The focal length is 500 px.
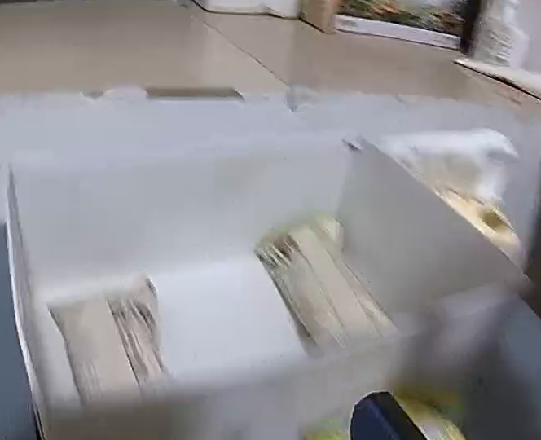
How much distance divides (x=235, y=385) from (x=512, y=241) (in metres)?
0.334

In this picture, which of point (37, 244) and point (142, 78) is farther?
point (142, 78)

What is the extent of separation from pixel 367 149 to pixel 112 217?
0.215 meters

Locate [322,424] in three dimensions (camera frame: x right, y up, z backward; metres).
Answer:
(0.031, -0.106, -0.250)

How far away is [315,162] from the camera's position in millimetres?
421

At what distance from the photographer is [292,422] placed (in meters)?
0.231

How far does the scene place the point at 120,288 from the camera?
37.0 cm

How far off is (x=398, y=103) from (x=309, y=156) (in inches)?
7.13

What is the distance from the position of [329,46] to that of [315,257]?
0.403 meters

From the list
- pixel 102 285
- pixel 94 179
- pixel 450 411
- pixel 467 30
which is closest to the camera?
pixel 450 411

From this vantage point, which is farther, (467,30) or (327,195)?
(467,30)

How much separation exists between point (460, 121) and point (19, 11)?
0.674 metres

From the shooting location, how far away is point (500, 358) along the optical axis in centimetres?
39.8

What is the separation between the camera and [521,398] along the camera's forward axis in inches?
14.16

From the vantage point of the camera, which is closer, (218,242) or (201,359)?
(201,359)

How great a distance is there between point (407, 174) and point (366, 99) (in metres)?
0.161

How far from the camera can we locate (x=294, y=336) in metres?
0.370

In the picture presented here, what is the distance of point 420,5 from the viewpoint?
0.821 metres

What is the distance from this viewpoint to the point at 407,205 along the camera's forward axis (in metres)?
0.382

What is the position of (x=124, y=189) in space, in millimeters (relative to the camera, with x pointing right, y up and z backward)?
(-104, 22, -347)

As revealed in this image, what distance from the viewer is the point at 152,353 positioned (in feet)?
1.026

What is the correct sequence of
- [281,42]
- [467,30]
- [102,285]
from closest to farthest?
[102,285] < [281,42] < [467,30]

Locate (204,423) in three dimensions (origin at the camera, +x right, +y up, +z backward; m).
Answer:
(-0.025, -0.085, -0.197)
